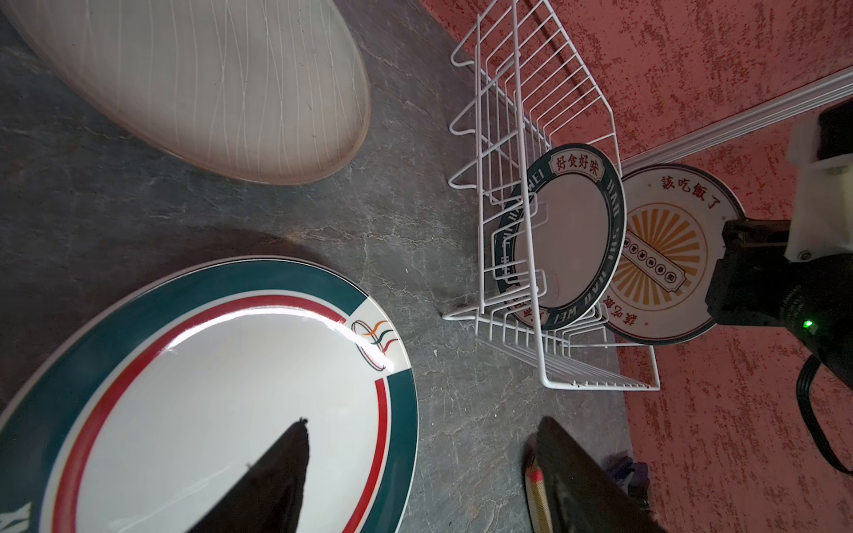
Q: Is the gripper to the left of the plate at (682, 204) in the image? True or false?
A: true
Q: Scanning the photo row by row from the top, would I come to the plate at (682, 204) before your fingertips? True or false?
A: true
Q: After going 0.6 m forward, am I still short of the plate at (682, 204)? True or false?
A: false
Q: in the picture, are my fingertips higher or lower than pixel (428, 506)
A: higher
